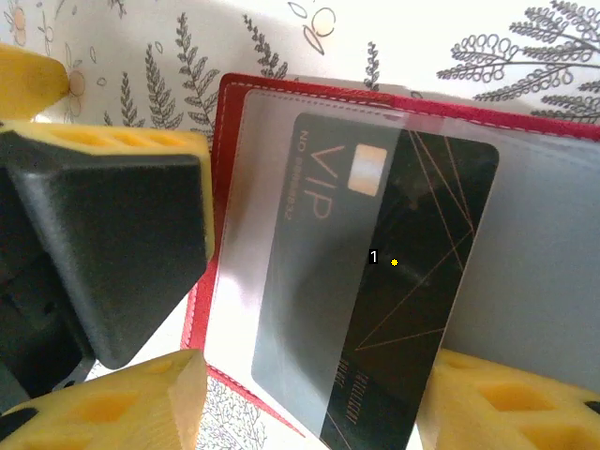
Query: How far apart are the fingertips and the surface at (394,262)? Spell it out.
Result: three centimetres
